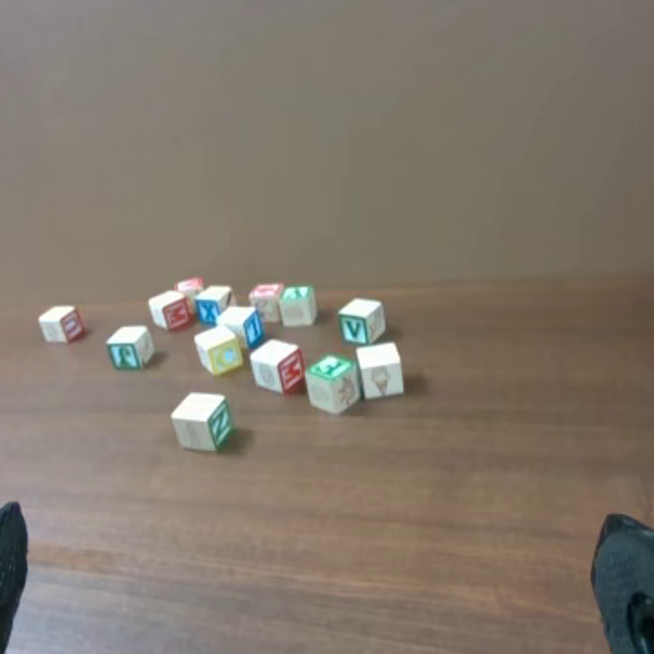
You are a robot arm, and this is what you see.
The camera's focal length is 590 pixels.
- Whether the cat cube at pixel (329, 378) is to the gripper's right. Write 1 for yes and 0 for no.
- 1
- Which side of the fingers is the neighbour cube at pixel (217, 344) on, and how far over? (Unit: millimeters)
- Close to 84 millimeters left.
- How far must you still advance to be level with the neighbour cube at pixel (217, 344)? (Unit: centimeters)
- Estimated 38.9 centimeters.
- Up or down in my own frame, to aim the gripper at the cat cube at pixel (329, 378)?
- Shift down.
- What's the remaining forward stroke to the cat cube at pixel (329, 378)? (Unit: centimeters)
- Approximately 30.3 centimeters.
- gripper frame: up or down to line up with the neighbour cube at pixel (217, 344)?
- The gripper should go down.
